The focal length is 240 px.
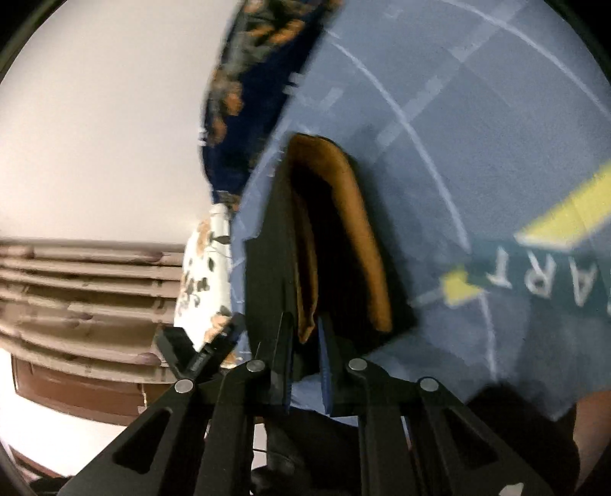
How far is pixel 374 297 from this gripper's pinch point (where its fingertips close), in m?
0.049

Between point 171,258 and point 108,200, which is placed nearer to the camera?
point 108,200

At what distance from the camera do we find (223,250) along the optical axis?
2.528 feet

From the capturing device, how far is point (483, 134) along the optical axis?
9.1 centimetres

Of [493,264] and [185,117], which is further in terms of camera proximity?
[185,117]

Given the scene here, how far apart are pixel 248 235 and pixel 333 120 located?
14.65 inches

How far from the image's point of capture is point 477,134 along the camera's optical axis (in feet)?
0.308

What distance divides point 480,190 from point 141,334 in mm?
1305

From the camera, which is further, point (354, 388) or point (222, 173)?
point (222, 173)

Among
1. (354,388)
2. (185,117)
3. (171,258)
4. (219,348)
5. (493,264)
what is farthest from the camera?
(171,258)

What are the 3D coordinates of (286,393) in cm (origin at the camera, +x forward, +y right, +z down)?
(6.9, -0.6, 4.4)

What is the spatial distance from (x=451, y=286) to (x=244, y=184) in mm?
549

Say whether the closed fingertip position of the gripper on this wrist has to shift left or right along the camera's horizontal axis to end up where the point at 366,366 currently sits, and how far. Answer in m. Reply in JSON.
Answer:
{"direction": "right", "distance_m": 0.021}

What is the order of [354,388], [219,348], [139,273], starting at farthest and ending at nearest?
[139,273] → [219,348] → [354,388]

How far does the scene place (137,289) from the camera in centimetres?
94.8

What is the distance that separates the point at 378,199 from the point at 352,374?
141 millimetres

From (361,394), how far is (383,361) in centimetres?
10.3

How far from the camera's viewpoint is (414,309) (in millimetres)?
139

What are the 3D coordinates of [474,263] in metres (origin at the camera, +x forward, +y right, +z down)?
(0.103, 0.091, 0.002)

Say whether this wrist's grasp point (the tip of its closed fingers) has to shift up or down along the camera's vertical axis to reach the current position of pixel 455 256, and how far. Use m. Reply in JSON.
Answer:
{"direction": "up", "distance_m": 0.039}

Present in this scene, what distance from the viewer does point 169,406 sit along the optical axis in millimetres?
52

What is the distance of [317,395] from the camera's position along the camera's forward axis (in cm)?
22.8

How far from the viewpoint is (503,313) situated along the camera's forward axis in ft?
0.276

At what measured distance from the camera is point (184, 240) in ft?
3.678

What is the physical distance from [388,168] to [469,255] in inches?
3.69

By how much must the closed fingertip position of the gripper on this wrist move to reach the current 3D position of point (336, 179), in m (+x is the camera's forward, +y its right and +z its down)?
(0.038, 0.022, -0.096)

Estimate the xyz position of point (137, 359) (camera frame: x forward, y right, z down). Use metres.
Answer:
(0.830, -0.785, 0.468)
